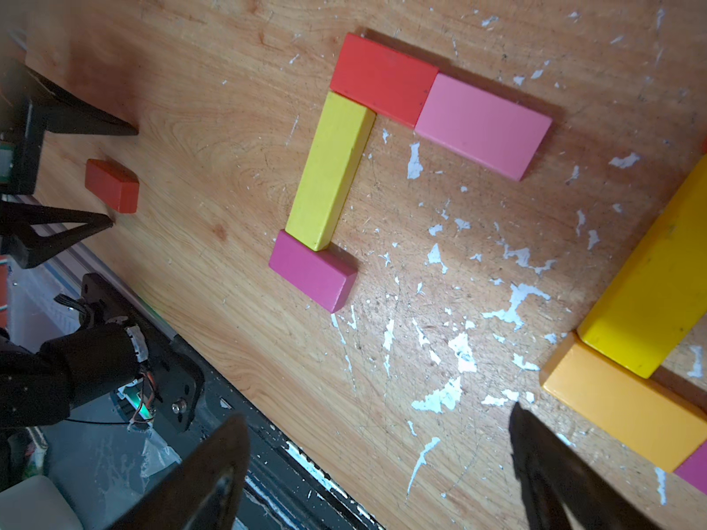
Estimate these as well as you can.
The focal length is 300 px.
(1) How wide is the orange block at column 661, row 425 where the fingers would close on it?
Solution: Roughly 3.0 centimetres.
(2) The red block at column 378, row 76 — depth?
Solution: The red block at column 378, row 76 sits about 16.5 centimetres away.
(3) Determine the length of the pink block at column 490, row 129.
Solution: I'd say 6.0 centimetres.
